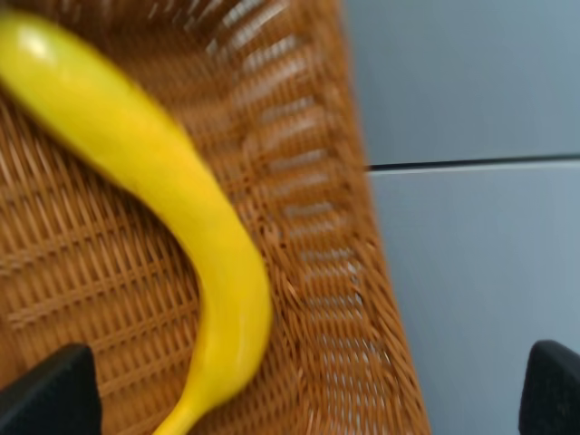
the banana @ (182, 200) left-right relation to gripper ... left
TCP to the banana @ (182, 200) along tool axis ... 5.1 in
